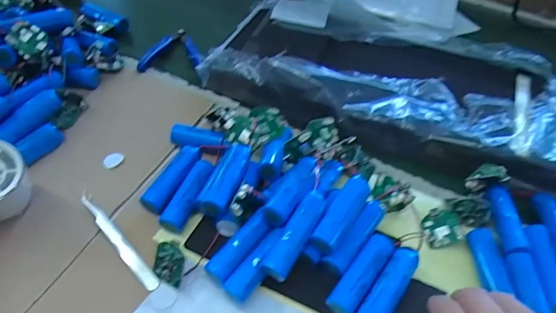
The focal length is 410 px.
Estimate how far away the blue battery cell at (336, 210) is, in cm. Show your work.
Opposite edges: (363, 178), (319, 248)
Actual span ≈ 6.8 cm
Span in pixels = √((363 - 319)² + (248 - 178)²) = 83 px
Distance from the camera = focal length × actual span / span in pixels = 410 × 6.8 / 83 = 33.6 cm
